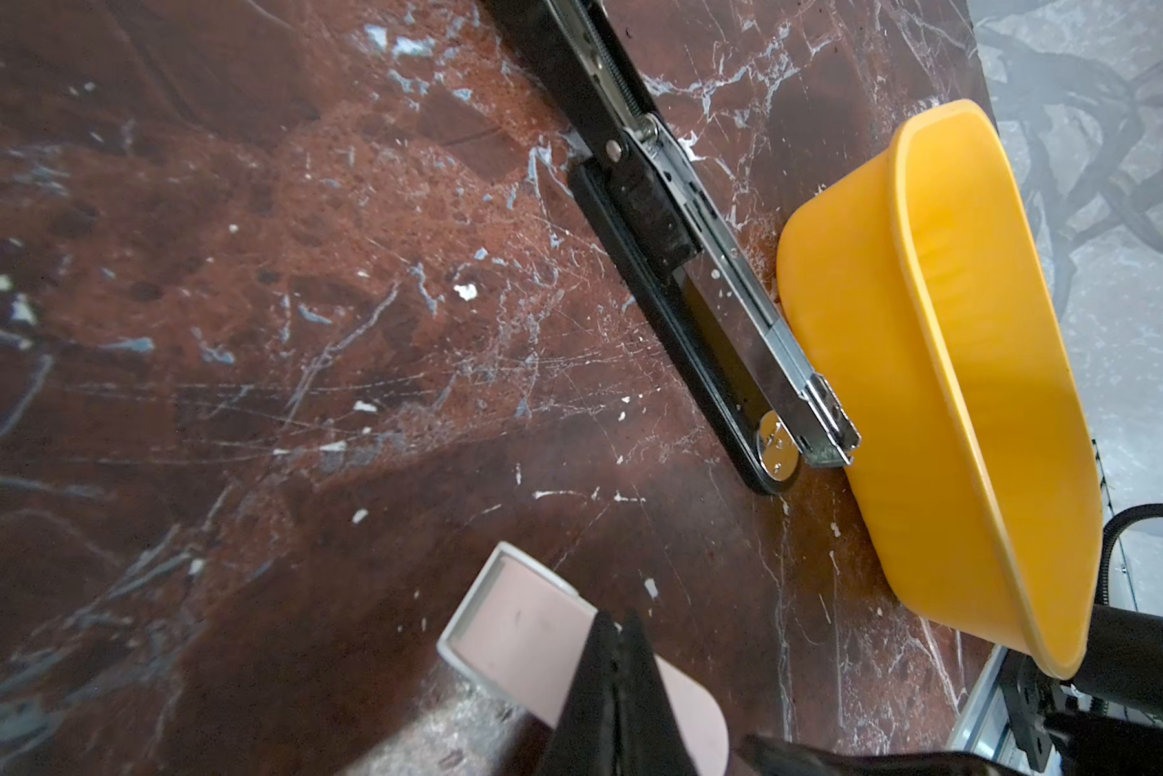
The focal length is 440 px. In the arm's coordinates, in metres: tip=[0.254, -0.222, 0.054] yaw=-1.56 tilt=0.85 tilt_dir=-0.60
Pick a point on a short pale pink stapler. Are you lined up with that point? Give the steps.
Short pale pink stapler: pixel (523, 619)
Going straight down, the gripper lands at: (583, 621)
Offset right in the image: about -0.013 m
Offset up in the image: about 0.001 m
Image right, in the arm's axes = (cos(yaw), sin(yaw)) = (cos(-1.56), sin(-1.56)) = (0.011, -1.000)
Image up, in the arm's axes = (-sin(yaw), cos(yaw)) = (1.000, 0.011)
Move = offset right * image right + offset up * image up = -0.013 * (0.011, -1.000) + 0.001 * (1.000, 0.011) = (0.001, 0.013) m
Target = tip + move = (0.254, -0.222) + (0.001, 0.013) = (0.255, -0.209) m
Length of the move = sqrt(0.001^2 + 0.013^2) = 0.013 m
Lined up (within 0.02 m)? 0.013 < 0.02, so yes
